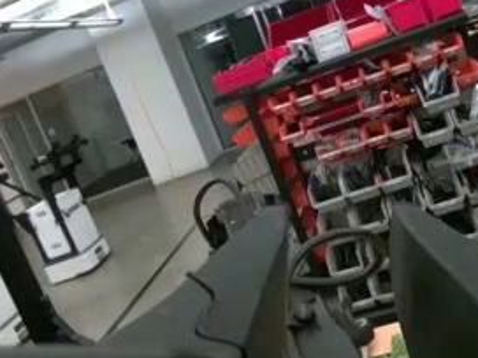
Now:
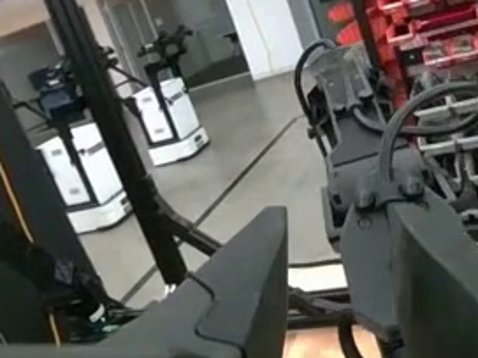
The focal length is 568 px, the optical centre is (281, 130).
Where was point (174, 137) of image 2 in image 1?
[73, 251]
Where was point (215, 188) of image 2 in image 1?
[119, 302]
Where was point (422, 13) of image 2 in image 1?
[311, 110]
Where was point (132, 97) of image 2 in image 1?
[25, 212]
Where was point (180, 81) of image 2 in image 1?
[76, 192]
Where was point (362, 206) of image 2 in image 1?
hidden
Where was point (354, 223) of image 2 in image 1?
hidden
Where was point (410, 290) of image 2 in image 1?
on the gripper
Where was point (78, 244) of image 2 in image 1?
out of view
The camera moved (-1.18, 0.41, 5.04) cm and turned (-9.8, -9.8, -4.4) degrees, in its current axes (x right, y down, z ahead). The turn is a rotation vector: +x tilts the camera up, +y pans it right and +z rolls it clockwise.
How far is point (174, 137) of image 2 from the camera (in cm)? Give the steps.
Match in image 1: (73, 251)
Lens distortion: small
Without the rotation = (73, 251) rotated by (9.8, 9.8, 4.4) degrees = (176, 137)
Parallax in x = 176 - 174 = 2 px, too small to triangulate
Depth ≈ 532.1 cm
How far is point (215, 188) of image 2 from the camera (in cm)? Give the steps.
Match in image 1: (119, 302)
Lens distortion: small
Without the rotation = (119, 302) rotated by (9.8, 9.8, 4.4) degrees = (216, 188)
Parallax in x = 216 - 215 = 1 px, too small to triangulate
Depth ≈ 436.7 cm
